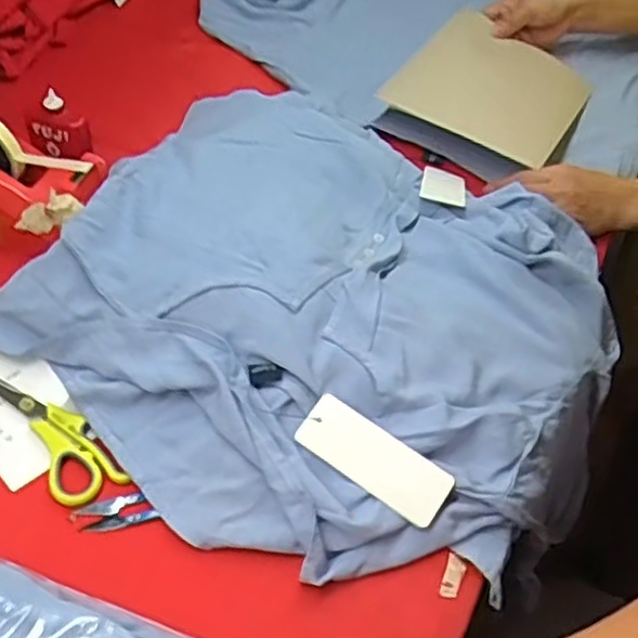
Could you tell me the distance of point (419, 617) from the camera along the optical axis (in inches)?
21.05

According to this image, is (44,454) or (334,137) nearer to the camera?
(44,454)

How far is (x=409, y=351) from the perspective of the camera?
0.608 metres

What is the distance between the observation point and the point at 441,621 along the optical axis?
1.758ft

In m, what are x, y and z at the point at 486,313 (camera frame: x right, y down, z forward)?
(0.150, -0.005, 0.659)

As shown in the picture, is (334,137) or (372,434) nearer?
(372,434)

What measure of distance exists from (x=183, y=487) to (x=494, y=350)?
287 millimetres

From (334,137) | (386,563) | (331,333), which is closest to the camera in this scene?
(386,563)

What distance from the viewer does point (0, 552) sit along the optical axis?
0.523m

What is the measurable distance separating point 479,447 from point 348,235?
228 mm

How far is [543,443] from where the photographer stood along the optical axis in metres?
0.616

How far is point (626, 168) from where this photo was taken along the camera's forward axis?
0.892 m

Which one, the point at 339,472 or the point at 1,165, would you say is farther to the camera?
the point at 1,165

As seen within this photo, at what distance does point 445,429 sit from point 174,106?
0.515 metres

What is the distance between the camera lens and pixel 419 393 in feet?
1.925

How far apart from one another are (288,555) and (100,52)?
0.685 metres

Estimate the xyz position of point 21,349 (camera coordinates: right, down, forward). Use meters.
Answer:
(-0.251, 0.026, 0.620)

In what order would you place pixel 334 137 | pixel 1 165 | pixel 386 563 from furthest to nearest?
pixel 334 137 > pixel 1 165 > pixel 386 563

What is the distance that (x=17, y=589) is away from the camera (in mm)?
491

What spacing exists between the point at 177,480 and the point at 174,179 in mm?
271

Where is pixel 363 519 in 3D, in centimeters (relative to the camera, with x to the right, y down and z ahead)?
(3.3, 14.7, 53.6)

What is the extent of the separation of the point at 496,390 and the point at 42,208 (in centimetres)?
42.7

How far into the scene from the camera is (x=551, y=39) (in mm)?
959
